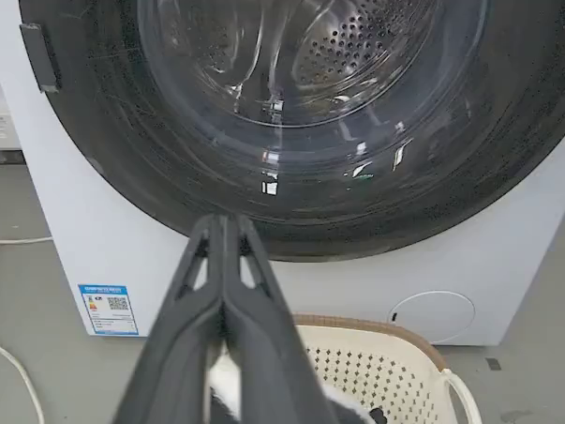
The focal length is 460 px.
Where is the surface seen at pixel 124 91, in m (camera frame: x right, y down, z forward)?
(-0.153, -0.117, 0.430)

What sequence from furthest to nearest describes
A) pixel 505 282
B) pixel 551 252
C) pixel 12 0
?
pixel 551 252 → pixel 505 282 → pixel 12 0

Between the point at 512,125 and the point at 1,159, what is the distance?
1192 mm

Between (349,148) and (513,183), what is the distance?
160 mm

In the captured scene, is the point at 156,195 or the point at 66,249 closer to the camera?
the point at 156,195

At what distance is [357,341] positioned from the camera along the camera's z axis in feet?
1.887

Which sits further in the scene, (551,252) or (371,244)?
(551,252)

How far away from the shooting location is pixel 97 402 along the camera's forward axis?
0.630 m

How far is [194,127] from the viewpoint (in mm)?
485

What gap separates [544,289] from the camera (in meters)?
0.828

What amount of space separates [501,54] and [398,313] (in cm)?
36.6

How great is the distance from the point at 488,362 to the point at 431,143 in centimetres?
42.1

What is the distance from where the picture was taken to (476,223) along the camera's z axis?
21.63 inches

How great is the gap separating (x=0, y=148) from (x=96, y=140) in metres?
0.864

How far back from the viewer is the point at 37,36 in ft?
1.229

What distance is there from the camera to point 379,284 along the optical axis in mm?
610

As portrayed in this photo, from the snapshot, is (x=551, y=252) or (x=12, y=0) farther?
(x=551, y=252)

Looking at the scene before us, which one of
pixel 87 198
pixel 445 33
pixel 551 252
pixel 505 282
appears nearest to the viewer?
pixel 445 33

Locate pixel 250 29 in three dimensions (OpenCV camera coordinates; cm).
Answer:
(-3.2, -18.1, 45.1)

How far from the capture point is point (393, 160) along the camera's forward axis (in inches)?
18.51

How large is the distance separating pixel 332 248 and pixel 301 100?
6.39 inches

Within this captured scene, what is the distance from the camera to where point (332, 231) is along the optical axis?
492mm

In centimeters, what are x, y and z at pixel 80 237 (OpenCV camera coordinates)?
(-25.6, 3.4, 55.9)
